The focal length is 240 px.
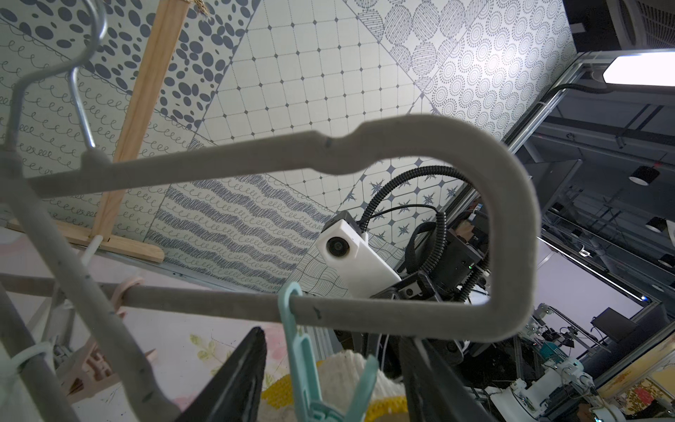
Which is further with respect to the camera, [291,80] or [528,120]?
[528,120]

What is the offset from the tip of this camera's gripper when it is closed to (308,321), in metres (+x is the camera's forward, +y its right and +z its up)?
(-0.011, -0.009, 0.012)

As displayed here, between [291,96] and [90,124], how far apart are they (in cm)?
35.4

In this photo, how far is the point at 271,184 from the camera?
21.44 inches

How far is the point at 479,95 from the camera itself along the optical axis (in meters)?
0.59

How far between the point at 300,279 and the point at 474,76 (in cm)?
67.4

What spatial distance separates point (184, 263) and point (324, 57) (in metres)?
0.55

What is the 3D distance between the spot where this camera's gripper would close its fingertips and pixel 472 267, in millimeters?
223

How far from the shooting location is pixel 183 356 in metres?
0.39

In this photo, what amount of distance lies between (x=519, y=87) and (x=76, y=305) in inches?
33.40

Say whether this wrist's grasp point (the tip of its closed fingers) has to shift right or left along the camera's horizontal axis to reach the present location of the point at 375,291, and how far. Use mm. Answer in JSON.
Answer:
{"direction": "right", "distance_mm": 43}

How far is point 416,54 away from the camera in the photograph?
50.3 cm

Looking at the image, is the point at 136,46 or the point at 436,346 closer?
the point at 436,346

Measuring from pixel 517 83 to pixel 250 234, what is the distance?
2.525 ft

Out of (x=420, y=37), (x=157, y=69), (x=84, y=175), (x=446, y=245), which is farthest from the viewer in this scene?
(x=420, y=37)

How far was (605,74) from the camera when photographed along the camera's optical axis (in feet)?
1.83

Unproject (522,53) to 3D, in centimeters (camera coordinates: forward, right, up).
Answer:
(57.2, 46.1, 34.4)

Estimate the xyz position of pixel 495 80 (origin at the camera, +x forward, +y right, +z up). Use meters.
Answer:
(0.586, 0.405, 0.289)

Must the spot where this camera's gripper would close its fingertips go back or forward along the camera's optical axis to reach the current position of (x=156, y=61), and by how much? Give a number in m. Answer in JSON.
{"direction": "forward", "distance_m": 0.231}

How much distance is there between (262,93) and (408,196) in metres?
0.45

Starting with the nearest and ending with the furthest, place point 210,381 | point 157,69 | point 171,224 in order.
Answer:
1. point 210,381
2. point 157,69
3. point 171,224

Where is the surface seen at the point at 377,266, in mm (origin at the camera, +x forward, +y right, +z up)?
(229, 43, -55)

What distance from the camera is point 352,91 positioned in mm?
501

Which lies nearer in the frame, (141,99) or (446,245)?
(446,245)

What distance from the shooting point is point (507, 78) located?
59.3 centimetres

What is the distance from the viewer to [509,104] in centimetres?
62.8

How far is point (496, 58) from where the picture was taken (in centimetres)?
55.9
